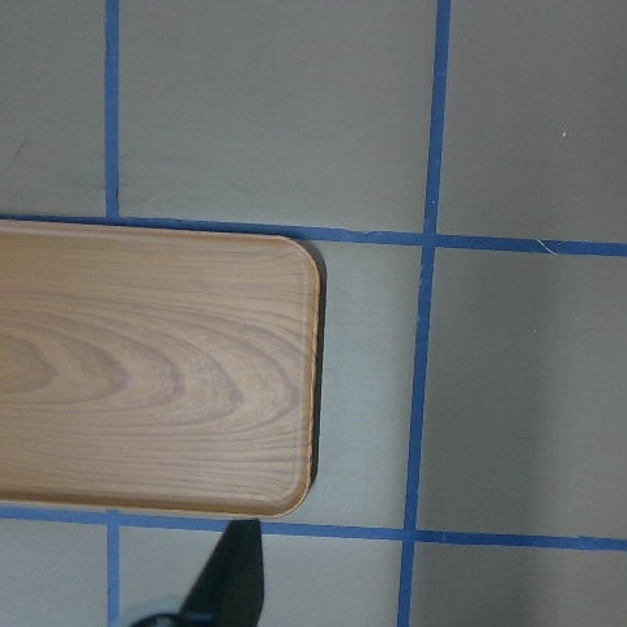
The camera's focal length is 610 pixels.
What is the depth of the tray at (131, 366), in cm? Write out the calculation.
Real size ≈ 22.8 cm
Opposite edges: (135, 509), (151, 230)
Apparent size = √((151 - 135)² + (509 - 230)²) = 279 px
Depth = focal length · real size / apparent size = 610 · 22.8 / 279 = 49.8 cm
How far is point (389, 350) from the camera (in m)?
0.482
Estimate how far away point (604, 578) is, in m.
0.505
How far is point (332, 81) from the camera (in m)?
0.457
